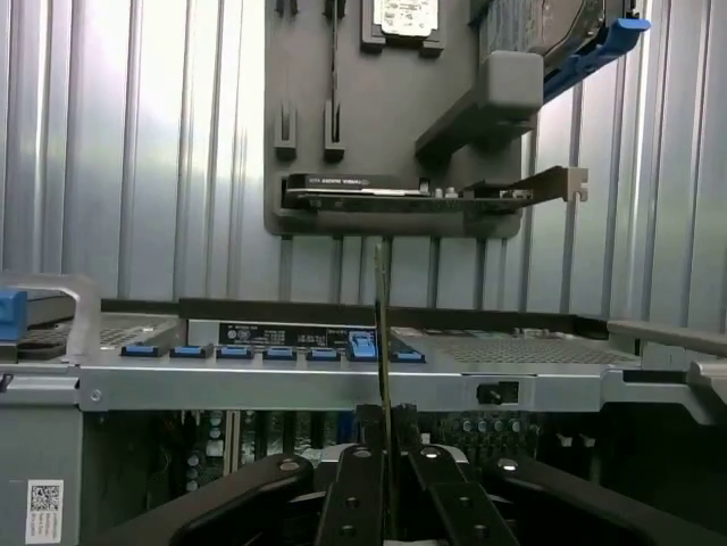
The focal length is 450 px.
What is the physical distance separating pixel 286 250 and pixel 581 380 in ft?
0.734

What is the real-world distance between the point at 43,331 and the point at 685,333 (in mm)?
357

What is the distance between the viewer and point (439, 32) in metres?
0.341

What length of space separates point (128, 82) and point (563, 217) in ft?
1.184

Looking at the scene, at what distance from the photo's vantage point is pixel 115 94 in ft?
1.067

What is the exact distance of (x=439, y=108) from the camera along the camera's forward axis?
35.2 centimetres

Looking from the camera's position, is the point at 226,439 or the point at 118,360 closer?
the point at 118,360

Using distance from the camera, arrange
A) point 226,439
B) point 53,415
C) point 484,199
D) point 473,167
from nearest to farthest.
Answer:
1. point 53,415
2. point 484,199
3. point 226,439
4. point 473,167

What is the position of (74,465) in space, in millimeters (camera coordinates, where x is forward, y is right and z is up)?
(179, -117, -76)

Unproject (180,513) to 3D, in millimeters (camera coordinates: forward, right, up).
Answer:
(80, -33, -43)

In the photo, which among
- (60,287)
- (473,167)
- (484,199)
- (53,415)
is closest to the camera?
(53,415)

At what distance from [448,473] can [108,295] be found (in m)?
0.310

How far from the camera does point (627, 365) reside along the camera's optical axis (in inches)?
9.04

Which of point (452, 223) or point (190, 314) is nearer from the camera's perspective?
point (190, 314)

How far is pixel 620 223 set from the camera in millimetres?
389

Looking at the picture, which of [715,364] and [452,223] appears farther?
[452,223]

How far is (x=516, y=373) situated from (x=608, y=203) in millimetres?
260

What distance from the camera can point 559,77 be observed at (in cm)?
25.1

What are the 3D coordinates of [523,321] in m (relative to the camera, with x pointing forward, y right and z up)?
(0.361, 0.130, -0.035)

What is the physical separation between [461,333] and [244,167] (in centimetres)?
20.7

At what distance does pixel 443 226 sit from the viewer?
14.15 inches

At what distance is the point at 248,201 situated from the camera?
0.340 m

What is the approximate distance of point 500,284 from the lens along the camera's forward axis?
37.4cm
